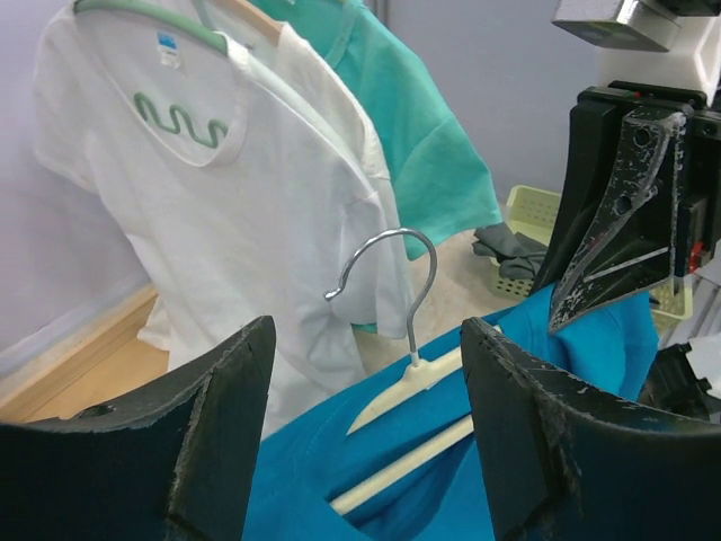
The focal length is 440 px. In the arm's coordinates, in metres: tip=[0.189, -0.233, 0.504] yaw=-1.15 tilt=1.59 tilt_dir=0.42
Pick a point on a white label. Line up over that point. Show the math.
White label: at (169, 51)
Going straight down, the gripper lands at: (373, 427)
Error right in the image ≈ -0.167 m
Error up in the image ≈ 0.285 m
Image right, in the arm's axes = (cos(yaw), sin(yaw)) = (cos(-1.15), sin(-1.15)) = (0.408, -0.913)
Image up, in the arm's axes = (-sin(yaw), cos(yaw)) = (0.913, 0.408)
Move = error right × image right + error up × image up = -0.167 × (0.408, -0.913) + 0.285 × (0.913, 0.408) = (0.192, 0.269) m
Goal = tip + move = (0.189, -0.233) + (0.192, 0.269) = (0.381, 0.036) m
Length of the move = √(0.192² + 0.269²) = 0.330 m
Lined up before the move (within 0.02 m)? 0.330 ≥ 0.02, so no
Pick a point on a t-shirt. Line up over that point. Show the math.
T-shirt: at (243, 211)
Going straight down, the gripper lands at: (373, 427)
Error right in the image ≈ -0.132 m
Error up in the image ≈ 0.251 m
Image right, in the arm's axes = (cos(yaw), sin(yaw)) = (cos(-1.15), sin(-1.15)) = (0.408, -0.913)
Image up, in the arm's axes = (-sin(yaw), cos(yaw)) = (0.913, 0.408)
Move = error right × image right + error up × image up = -0.132 × (0.408, -0.913) + 0.251 × (0.913, 0.408) = (0.175, 0.223) m
Goal = tip + move = (0.189, -0.233) + (0.175, 0.223) = (0.364, -0.010) m
Length of the move = √(0.175² + 0.223²) = 0.283 m
Lined up before the move (within 0.02 m)? 0.283 ≥ 0.02, so no
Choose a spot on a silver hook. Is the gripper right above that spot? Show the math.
Silver hook: at (389, 233)
Going straight down, the gripper lands at: (373, 427)
Error right in the image ≈ 0.011 m
Error up in the image ≈ 0.166 m
Image right, in the arm's axes = (cos(yaw), sin(yaw)) = (cos(-1.15), sin(-1.15)) = (0.408, -0.913)
Image up, in the arm's axes = (-sin(yaw), cos(yaw)) = (0.913, 0.408)
Move = error right × image right + error up × image up = 0.011 × (0.408, -0.913) + 0.166 × (0.913, 0.408) = (0.156, 0.058) m
Goal = tip + move = (0.189, -0.233) + (0.156, 0.058) = (0.345, -0.175) m
Length of the move = √(0.156² + 0.058²) = 0.166 m
Lined up (within 0.02 m)? 0.166 ≥ 0.02, so no
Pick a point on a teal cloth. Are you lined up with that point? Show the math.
Teal cloth: at (442, 180)
Going straight down, the gripper lands at: (373, 427)
Error right in the image ≈ 0.069 m
Error up in the image ≈ 0.289 m
Image right, in the arm's axes = (cos(yaw), sin(yaw)) = (cos(-1.15), sin(-1.15)) = (0.408, -0.913)
Image up, in the arm's axes = (-sin(yaw), cos(yaw)) = (0.913, 0.408)
Move = error right × image right + error up × image up = 0.069 × (0.408, -0.913) + 0.289 × (0.913, 0.408) = (0.292, 0.055) m
Goal = tip + move = (0.189, -0.233) + (0.292, 0.055) = (0.481, -0.178) m
Length of the move = √(0.292² + 0.055²) = 0.297 m
Lined up (within 0.02 m)? 0.297 ≥ 0.02, so no
